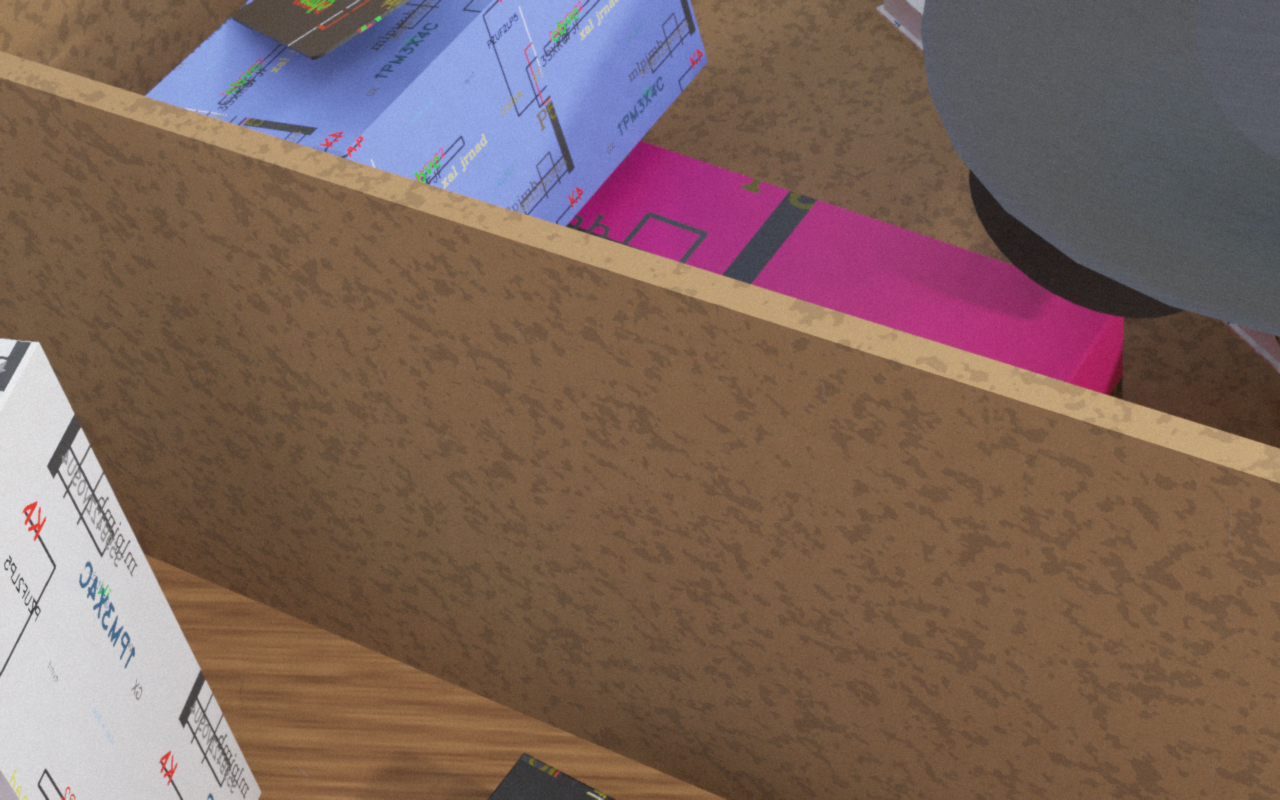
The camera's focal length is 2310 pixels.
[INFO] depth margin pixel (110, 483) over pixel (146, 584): 9.8 centimeters
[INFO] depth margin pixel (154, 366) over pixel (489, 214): 10.4 centimeters
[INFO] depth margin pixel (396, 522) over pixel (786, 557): 7.4 centimeters
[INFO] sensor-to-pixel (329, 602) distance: 55.7 centimeters
